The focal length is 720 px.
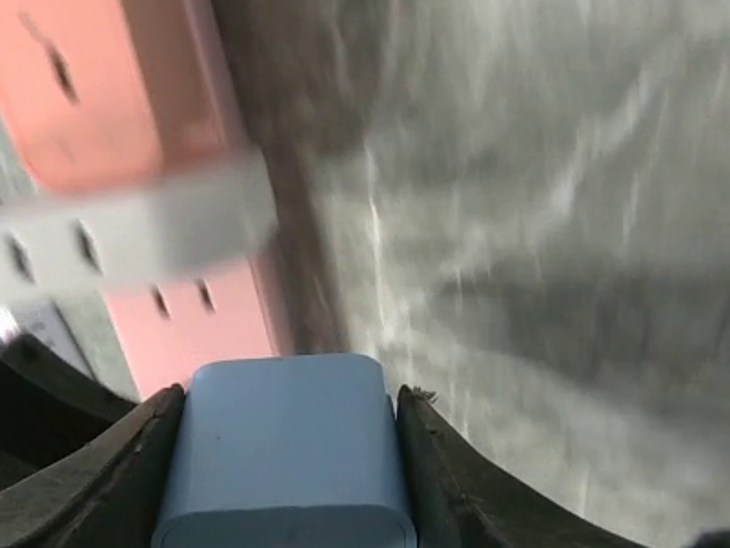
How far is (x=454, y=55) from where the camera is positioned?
0.438 ft

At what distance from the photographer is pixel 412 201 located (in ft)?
0.520

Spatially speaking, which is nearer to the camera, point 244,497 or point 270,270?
point 244,497

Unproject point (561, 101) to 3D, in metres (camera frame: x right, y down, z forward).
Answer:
(0.032, -0.028, 0.121)

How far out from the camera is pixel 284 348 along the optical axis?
0.207 meters

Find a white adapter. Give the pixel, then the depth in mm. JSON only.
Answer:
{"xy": [93, 243], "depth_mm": 124}

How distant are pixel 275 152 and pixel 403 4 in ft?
0.207

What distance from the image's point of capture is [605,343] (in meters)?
0.135

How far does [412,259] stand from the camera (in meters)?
0.167

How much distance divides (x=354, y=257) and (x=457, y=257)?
0.036 metres

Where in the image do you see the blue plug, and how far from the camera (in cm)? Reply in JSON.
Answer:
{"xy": [288, 488], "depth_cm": 10.9}

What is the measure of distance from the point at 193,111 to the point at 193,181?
0.029 metres

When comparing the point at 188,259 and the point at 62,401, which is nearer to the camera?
the point at 188,259

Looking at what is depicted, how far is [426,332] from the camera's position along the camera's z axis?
0.174 meters

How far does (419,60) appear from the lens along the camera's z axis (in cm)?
14.0

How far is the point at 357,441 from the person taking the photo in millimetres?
118

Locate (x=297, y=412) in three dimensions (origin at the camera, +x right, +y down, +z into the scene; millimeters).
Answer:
(-12, 25, 126)

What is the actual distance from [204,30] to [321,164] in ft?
0.134

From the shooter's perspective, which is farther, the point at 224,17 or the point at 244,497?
the point at 224,17
